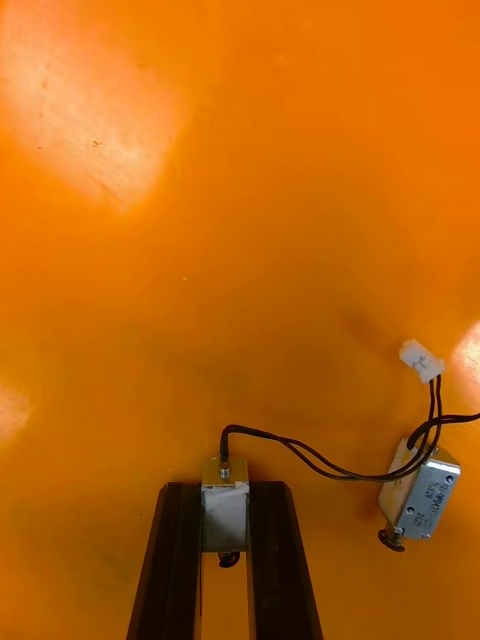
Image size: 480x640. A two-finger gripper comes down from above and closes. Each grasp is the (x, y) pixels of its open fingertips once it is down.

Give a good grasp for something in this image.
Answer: [[341, 460], [465, 490]]

